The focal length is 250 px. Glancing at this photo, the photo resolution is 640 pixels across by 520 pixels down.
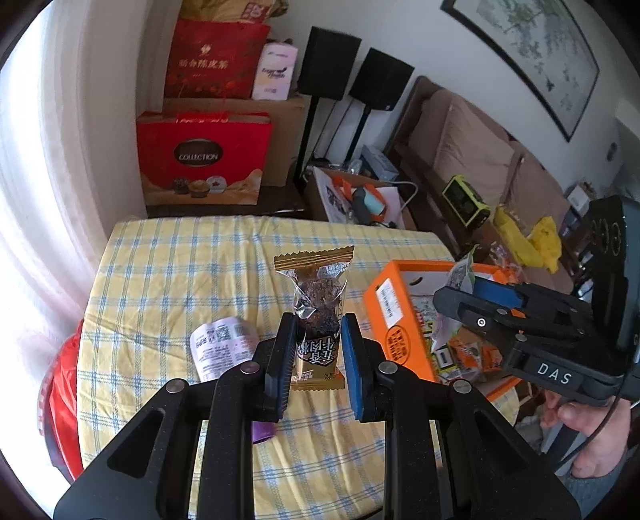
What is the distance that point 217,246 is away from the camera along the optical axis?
1.000 ft

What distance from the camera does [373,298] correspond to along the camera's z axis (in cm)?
29.4

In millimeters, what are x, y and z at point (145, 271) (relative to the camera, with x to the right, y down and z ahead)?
(-212, 17, 250)

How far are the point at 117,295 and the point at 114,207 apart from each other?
0.17 metres

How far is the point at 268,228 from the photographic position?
0.35m

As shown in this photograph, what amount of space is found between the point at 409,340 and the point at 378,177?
2.818ft

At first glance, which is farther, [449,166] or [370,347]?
[449,166]

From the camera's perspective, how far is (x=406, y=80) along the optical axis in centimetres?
70.6

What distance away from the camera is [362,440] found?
0.20 meters

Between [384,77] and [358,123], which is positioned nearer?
[384,77]

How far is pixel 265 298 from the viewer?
279 millimetres

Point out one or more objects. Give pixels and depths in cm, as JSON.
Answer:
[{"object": "orange box", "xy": [380, 296], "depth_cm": 27.6}, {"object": "yellow checked table", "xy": [172, 264], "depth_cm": 26.9}, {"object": "sofa", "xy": [472, 148], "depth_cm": 80.7}, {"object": "brown-and-gold snack packet", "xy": [316, 312], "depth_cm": 11.4}, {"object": "white-and-pink packet", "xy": [222, 352], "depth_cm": 20.1}]

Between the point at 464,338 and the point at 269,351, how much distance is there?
340 mm

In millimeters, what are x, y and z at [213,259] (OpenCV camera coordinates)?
(-131, 2, 291)

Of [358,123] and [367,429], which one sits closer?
[367,429]

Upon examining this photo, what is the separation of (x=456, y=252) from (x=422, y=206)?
0.24 m

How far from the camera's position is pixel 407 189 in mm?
875

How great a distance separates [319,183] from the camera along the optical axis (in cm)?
69.5
